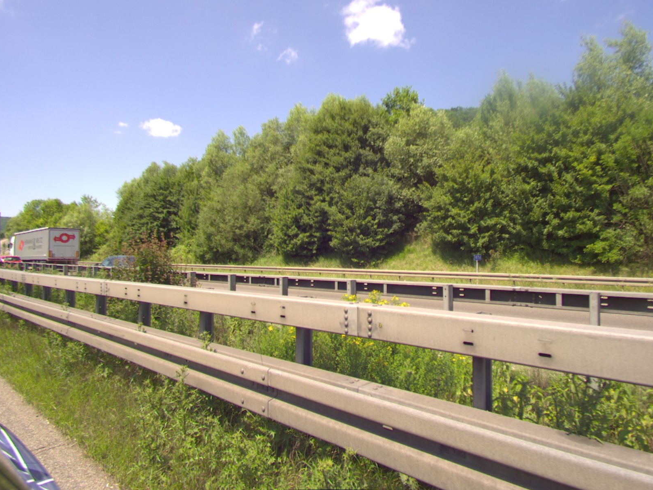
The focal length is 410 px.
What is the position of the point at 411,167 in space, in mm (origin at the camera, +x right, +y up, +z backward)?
(6244, 5514, -29787)

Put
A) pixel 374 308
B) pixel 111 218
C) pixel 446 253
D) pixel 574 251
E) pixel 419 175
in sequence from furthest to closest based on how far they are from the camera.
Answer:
pixel 111 218, pixel 419 175, pixel 446 253, pixel 574 251, pixel 374 308

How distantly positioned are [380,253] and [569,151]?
1323cm

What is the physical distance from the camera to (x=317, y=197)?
104ft

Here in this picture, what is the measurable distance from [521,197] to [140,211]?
45456 millimetres

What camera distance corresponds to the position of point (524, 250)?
75.1 ft

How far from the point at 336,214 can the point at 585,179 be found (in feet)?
50.5

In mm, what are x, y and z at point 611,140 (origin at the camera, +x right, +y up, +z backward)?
(14097, 5003, -19798)

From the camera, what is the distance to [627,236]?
1889cm

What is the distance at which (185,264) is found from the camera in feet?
24.4

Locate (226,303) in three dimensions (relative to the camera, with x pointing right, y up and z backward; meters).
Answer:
(-1.82, -1.03, -7.42)

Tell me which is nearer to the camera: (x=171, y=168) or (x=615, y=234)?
(x=615, y=234)

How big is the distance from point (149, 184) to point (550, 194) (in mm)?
49556

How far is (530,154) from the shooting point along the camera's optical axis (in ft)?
76.2

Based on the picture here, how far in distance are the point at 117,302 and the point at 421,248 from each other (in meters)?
24.2

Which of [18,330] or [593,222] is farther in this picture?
[593,222]

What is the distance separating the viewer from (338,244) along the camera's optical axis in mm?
29309

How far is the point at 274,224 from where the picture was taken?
35.4 meters

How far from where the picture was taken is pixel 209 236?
4005 cm

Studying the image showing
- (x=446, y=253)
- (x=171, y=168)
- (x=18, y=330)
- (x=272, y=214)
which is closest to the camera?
(x=18, y=330)

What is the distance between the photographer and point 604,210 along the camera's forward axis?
757 inches

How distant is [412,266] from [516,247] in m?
6.36

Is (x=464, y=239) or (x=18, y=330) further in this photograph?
(x=464, y=239)
